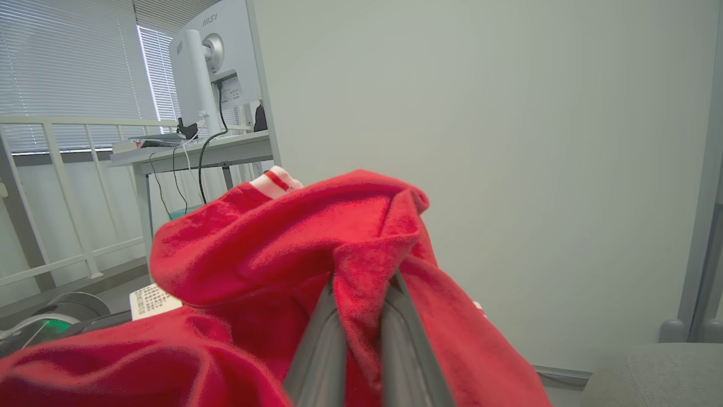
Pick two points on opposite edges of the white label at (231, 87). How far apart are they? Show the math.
Real span ≈ 10.6 cm
Endpoints: (231, 77), (231, 107)
Apparent span = 107 - 77 = 30 px
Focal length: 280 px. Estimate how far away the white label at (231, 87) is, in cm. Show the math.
Distance from the camera = focal length × real span / apparent span = 280 × 10.6 / 30 = 98.9 cm
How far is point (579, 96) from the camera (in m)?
0.536
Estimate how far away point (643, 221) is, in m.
0.537
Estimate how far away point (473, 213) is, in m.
0.657
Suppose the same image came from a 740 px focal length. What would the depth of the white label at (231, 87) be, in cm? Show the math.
Distance from the camera = focal length × real span / apparent span = 740 × 10.6 / 30 = 261.5 cm
